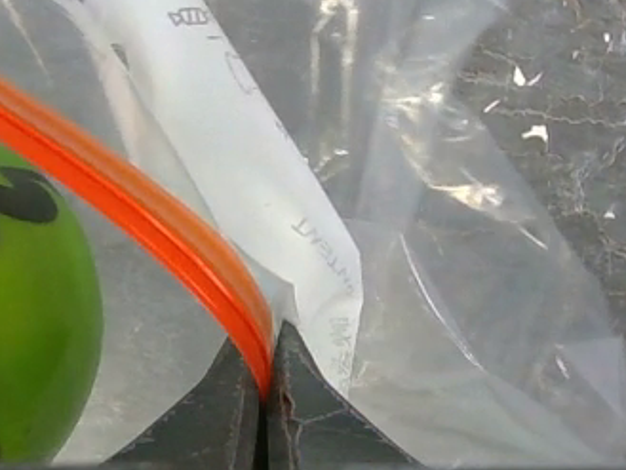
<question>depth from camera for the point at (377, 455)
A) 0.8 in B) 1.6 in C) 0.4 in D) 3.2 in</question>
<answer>D</answer>
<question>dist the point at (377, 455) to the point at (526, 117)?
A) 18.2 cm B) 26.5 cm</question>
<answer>B</answer>
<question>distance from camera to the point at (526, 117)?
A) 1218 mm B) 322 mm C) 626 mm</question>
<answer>B</answer>
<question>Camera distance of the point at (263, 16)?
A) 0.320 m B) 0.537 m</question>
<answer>A</answer>
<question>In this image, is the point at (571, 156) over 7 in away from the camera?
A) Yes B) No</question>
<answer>A</answer>
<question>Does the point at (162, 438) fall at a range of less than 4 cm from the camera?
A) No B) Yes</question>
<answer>A</answer>
